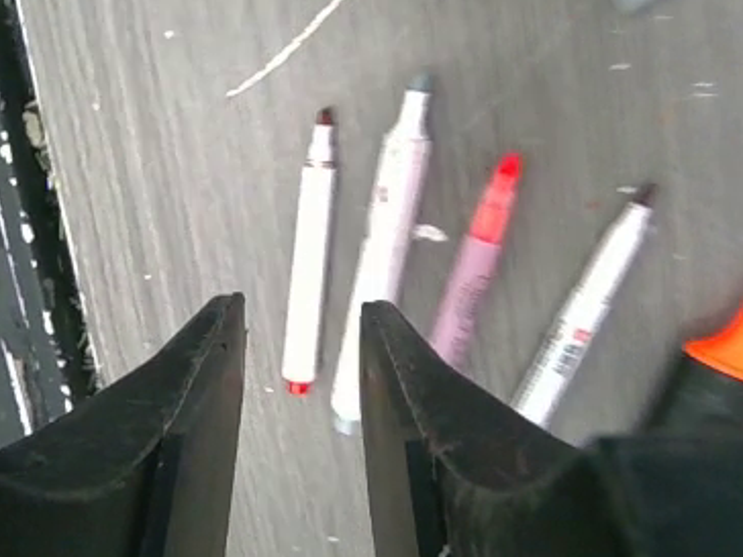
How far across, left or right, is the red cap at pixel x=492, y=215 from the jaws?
right 5.4 centimeters
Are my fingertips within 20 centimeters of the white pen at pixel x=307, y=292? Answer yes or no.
yes
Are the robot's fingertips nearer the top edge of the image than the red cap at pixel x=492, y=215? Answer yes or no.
no
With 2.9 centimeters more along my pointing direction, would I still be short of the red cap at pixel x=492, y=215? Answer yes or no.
yes
